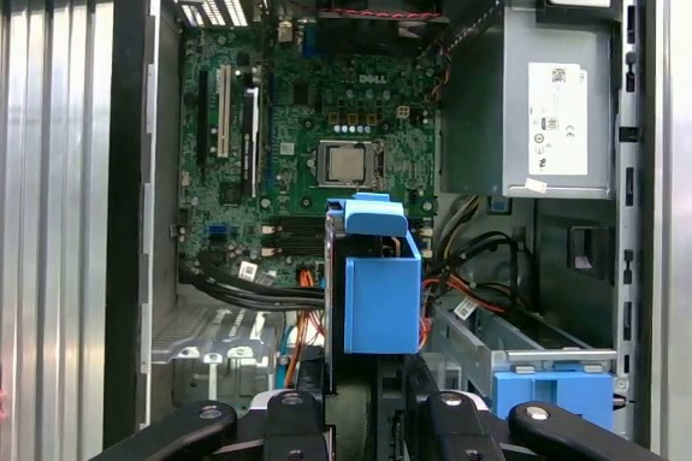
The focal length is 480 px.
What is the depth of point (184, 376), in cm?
45.9
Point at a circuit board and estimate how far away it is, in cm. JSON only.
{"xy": [336, 126], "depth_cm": 45.3}
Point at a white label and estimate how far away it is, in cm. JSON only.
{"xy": [557, 94], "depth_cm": 33.1}
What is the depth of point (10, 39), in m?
0.46
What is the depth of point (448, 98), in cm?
45.7
